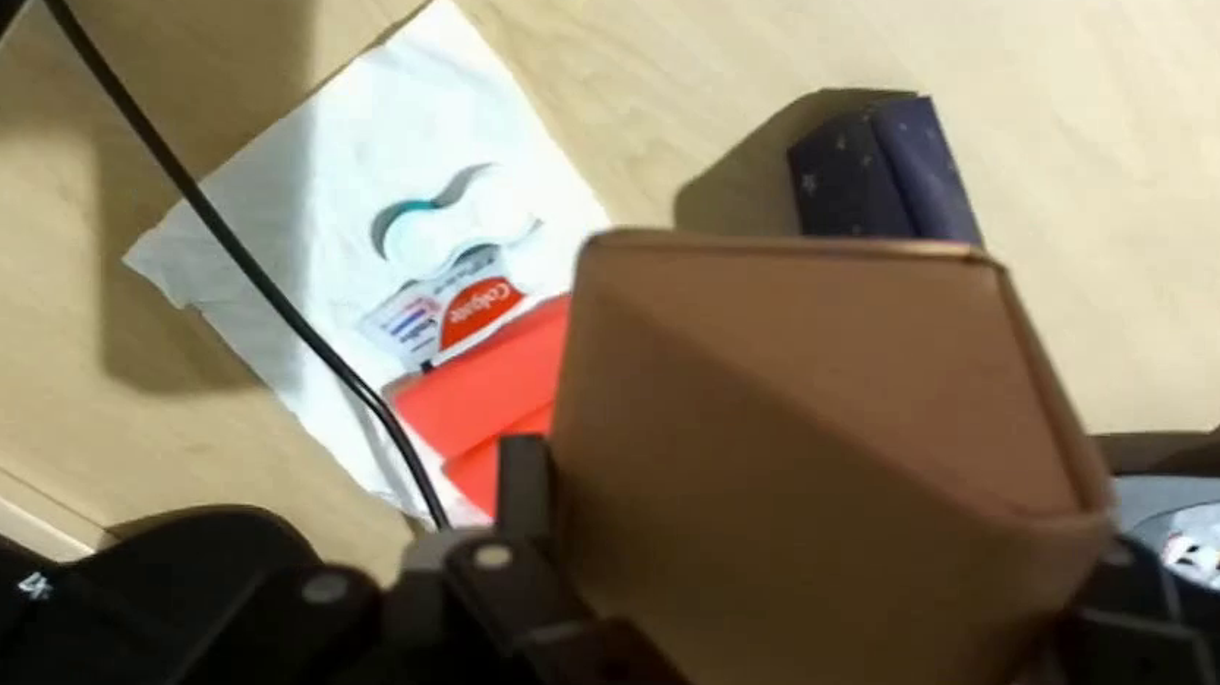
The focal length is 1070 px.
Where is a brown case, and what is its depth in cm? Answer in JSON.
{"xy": [832, 480], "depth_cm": 11.9}
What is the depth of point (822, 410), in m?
0.120
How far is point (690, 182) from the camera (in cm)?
43.8
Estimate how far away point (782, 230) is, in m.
0.452
